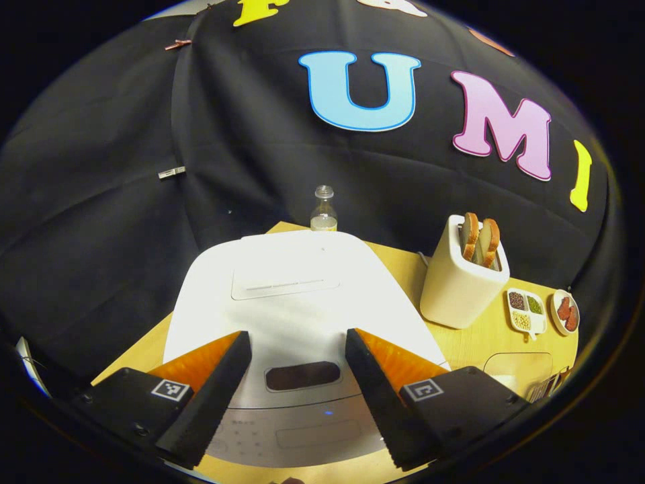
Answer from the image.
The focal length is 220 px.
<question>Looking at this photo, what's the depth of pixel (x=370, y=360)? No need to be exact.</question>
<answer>11 centimetres</answer>
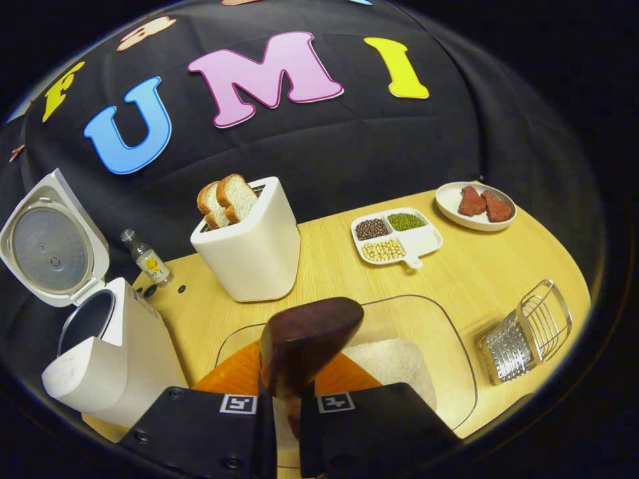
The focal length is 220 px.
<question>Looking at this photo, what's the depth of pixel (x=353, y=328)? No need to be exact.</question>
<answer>6 centimetres</answer>
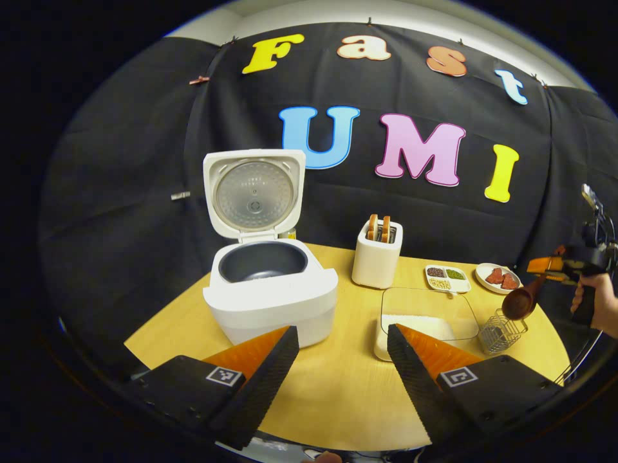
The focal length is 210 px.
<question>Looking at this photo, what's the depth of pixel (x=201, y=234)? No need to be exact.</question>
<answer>98 centimetres</answer>
